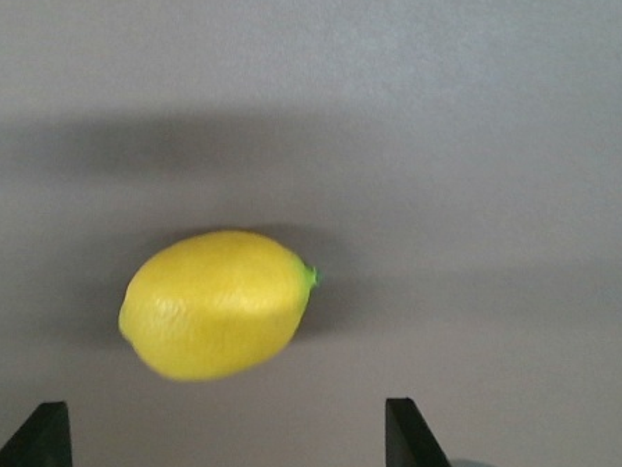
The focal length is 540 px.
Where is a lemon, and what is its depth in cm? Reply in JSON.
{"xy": [215, 303], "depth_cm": 22.3}
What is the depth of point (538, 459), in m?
0.294
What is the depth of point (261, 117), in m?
0.259
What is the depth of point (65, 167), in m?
0.269
